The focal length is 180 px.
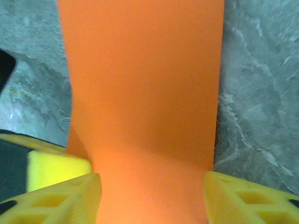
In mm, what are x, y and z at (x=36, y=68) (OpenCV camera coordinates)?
(-124, -48, 197)

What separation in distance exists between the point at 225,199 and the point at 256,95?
0.160 feet

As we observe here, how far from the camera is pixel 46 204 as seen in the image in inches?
2.79

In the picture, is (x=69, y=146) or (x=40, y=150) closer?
(x=40, y=150)

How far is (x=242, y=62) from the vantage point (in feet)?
0.280

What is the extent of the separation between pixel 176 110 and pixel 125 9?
7.0 cm

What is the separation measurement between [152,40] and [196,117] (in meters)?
0.051

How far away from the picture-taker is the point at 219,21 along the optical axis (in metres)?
0.088

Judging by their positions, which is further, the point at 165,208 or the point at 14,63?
the point at 14,63

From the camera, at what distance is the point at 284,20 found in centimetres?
7.5

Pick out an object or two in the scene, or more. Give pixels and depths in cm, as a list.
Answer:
- strip (140,93): 11.4 cm

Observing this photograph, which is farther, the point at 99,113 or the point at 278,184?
the point at 99,113

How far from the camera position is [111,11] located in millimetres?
117

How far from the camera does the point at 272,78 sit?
3.14 inches

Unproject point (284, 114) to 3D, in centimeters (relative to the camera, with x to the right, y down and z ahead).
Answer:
(5.8, 0.1, 7.9)

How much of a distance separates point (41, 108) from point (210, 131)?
0.610 ft

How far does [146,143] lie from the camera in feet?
0.381

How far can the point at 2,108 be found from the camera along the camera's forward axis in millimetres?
270
